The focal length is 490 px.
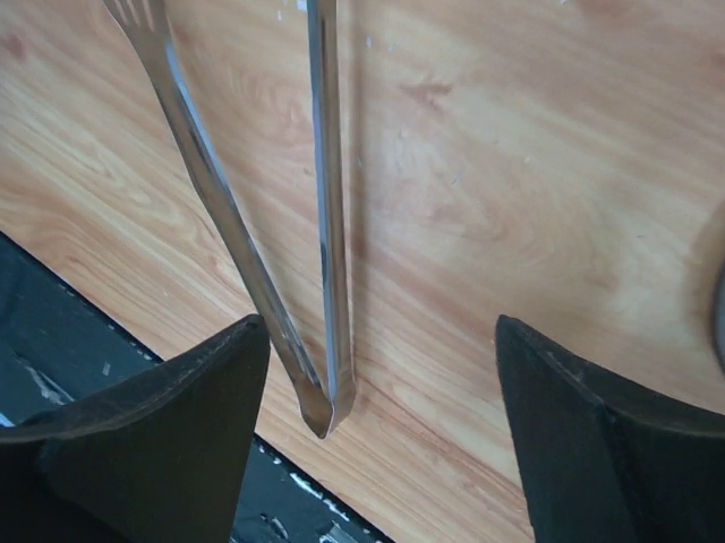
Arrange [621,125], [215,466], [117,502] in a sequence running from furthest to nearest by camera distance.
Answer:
[621,125] → [215,466] → [117,502]

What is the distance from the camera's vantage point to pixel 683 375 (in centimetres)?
18.8

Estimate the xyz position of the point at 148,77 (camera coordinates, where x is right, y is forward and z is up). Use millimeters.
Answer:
(-116, 268, 106)

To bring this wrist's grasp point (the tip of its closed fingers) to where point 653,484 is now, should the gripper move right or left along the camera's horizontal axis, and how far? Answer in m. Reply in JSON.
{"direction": "right", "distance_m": 0.043}

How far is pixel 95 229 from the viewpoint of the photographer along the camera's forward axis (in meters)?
0.301

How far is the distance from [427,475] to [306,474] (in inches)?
2.78

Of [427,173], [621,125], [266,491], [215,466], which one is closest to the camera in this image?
[215,466]

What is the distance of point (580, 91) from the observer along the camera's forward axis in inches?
7.36

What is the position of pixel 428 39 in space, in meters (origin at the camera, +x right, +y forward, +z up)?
(0.029, 0.207, 0.100)

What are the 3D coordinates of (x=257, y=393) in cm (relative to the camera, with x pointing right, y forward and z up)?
(-3.3, 15.5, -3.8)

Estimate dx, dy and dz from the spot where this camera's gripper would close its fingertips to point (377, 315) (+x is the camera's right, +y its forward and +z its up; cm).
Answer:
(0.6, 8.7, -0.4)

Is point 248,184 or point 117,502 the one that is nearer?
point 117,502

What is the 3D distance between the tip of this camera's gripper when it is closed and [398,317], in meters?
0.085

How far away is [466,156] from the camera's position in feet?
0.684

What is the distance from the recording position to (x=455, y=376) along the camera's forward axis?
0.225 m

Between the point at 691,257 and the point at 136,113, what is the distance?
28.2cm

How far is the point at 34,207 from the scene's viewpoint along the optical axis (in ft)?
1.047

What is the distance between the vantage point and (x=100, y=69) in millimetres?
281

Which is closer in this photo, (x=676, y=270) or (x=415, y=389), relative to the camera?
(x=676, y=270)

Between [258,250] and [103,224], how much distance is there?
0.110m

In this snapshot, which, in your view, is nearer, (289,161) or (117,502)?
(117,502)

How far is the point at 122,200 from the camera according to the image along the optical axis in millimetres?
289

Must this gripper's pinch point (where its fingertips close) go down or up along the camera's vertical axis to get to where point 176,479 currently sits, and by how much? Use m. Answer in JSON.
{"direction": "down", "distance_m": 0.024}

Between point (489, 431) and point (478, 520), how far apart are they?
4.7 cm

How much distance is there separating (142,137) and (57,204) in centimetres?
8.2

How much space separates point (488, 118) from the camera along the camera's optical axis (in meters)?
0.202

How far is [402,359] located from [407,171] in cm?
8.9
